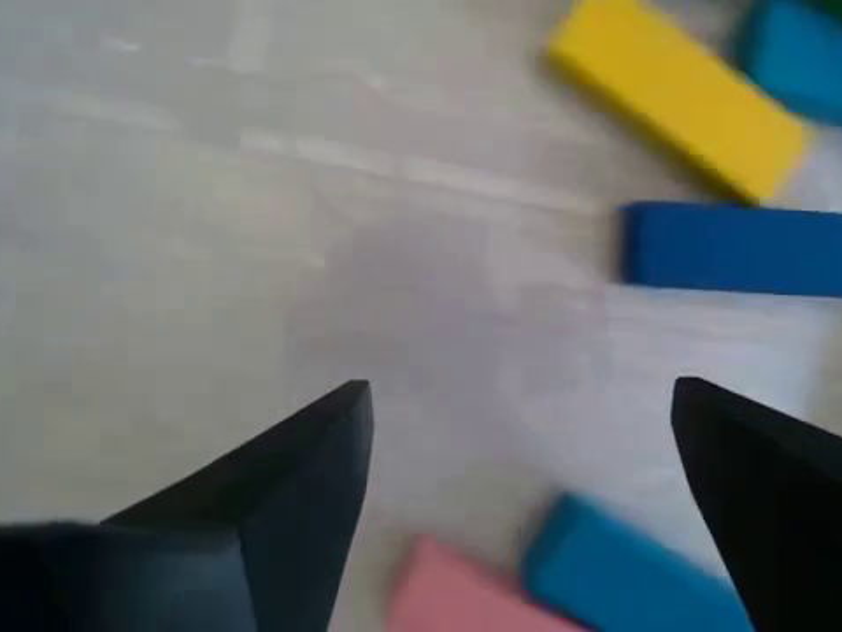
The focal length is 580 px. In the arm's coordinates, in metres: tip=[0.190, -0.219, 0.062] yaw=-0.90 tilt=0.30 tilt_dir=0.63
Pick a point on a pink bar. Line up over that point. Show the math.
Pink bar: pixel (451, 597)
Going straight down, the gripper lands at: (496, 364)
Error right in the image ≈ -0.014 m
Error up in the image ≈ -0.068 m
Image right, in the arm's axes = (cos(yaw), sin(yaw)) = (cos(-0.90), sin(-0.90)) = (0.622, -0.783)
Image up, in the arm's axes = (-sin(yaw), cos(yaw)) = (0.783, 0.622)
Move = error right × image right + error up × image up = -0.014 × (0.622, -0.783) + (-0.068) × (0.783, 0.622) = (-0.062, -0.031) m
Goal = tip + move = (0.190, -0.219) + (-0.062, -0.031) = (0.128, -0.250) m
Length of the move = √((-0.062)² + (-0.031)²) = 0.069 m
Lined up before the move (within 0.02 m)? 0.069 ≥ 0.02, so no
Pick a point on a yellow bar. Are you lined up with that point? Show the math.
Yellow bar: pixel (627, 53)
Going straight down, the gripper lands at: (496, 364)
Error right in the image ≈ 0.034 m
Error up in the image ≈ 0.086 m
Image right, in the arm's axes = (cos(yaw), sin(yaw)) = (cos(-0.90), sin(-0.90)) = (0.622, -0.783)
Image up, in the arm's axes = (-sin(yaw), cos(yaw)) = (0.783, 0.622)
Move = error right × image right + error up × image up = 0.034 × (0.622, -0.783) + 0.086 × (0.783, 0.622) = (0.088, 0.027) m
Goal = tip + move = (0.190, -0.219) + (0.088, 0.027) = (0.278, -0.192) m
Length of the move = √(0.088² + 0.027²) = 0.092 m
Lined up (within 0.02 m)? 0.092 ≥ 0.02, so no
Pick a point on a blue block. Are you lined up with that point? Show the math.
Blue block: pixel (697, 246)
Going straight down, the gripper lands at: (496, 364)
Error right in the image ≈ 0.056 m
Error up in the image ≈ 0.035 m
Image right, in the arm's axes = (cos(yaw), sin(yaw)) = (cos(-0.90), sin(-0.90)) = (0.622, -0.783)
Image up, in the arm's axes = (-sin(yaw), cos(yaw)) = (0.783, 0.622)
Move = error right × image right + error up × image up = 0.056 × (0.622, -0.783) + 0.035 × (0.783, 0.622) = (0.062, -0.022) m
Goal = tip + move = (0.190, -0.219) + (0.062, -0.022) = (0.252, -0.241) m
Length of the move = √(0.062² + (-0.022)²) = 0.066 m
Lined up (within 0.02 m)? 0.066 ≥ 0.02, so no
